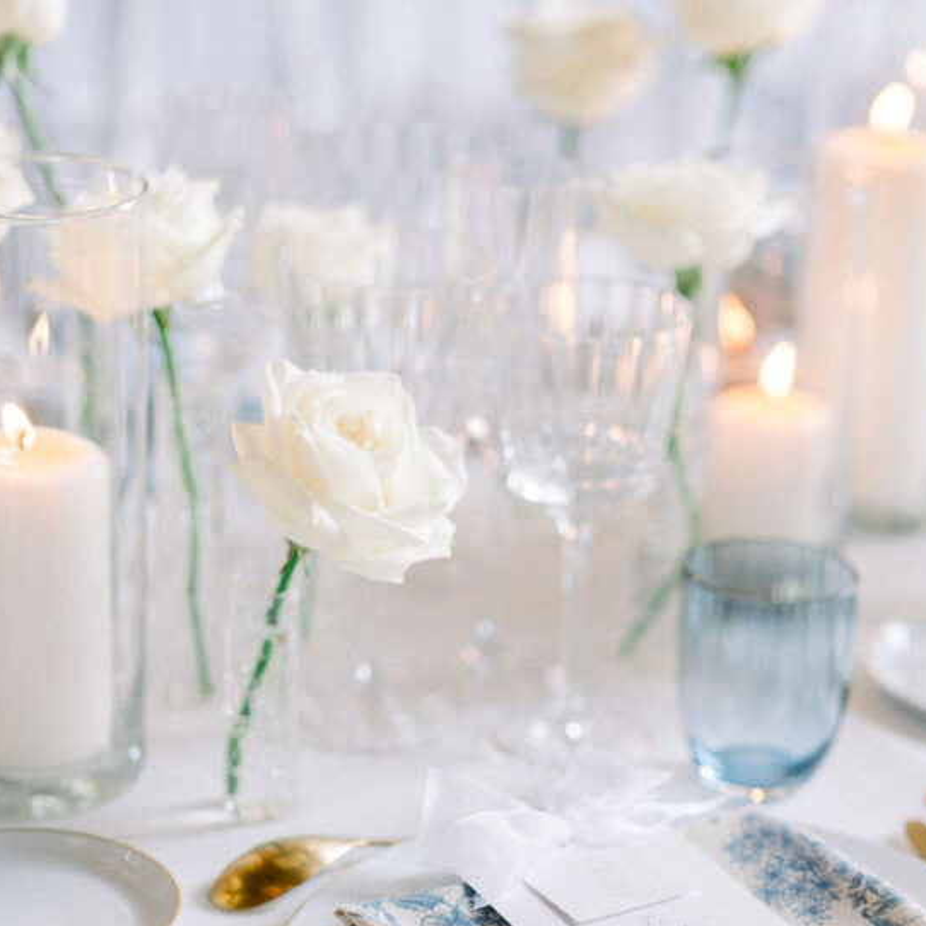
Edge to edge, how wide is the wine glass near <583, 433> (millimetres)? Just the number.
68

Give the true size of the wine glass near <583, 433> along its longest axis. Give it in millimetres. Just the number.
196

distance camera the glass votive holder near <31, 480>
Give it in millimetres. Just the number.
1108

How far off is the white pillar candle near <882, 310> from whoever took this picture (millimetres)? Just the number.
1509

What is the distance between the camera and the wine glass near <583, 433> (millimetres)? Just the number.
1199

